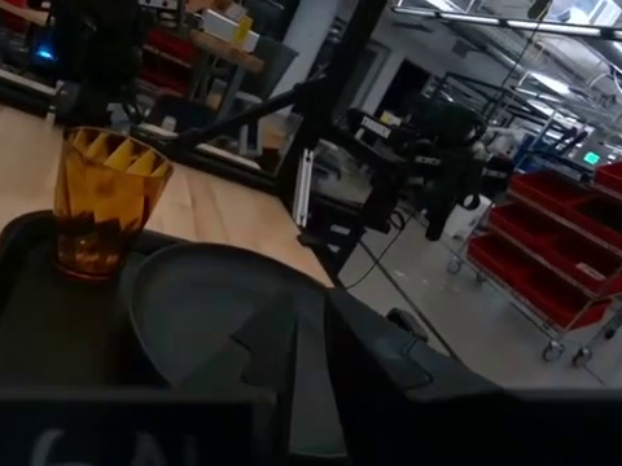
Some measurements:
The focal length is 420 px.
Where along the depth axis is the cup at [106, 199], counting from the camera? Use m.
roughly 0.321 m
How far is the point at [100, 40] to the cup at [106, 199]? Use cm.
roughly 40.1 cm
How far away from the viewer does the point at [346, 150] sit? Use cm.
roughly 92.2 cm
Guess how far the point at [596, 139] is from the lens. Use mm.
roughly 4508 mm
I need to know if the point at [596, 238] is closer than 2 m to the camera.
no
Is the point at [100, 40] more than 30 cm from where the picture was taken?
yes
